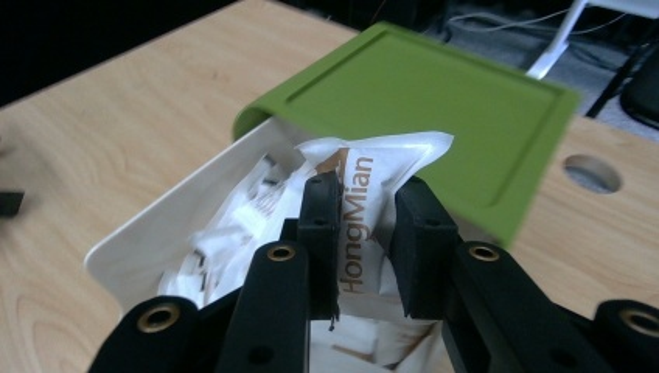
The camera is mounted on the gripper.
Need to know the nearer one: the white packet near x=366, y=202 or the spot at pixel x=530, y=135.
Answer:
The white packet near x=366, y=202
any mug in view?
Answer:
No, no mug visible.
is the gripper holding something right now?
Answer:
Yes, it has a packet between its jaws.
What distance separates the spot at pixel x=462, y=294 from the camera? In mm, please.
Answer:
67 millimetres
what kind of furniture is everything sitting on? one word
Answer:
Table
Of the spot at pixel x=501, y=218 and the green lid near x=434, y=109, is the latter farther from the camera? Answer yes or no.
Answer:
Yes
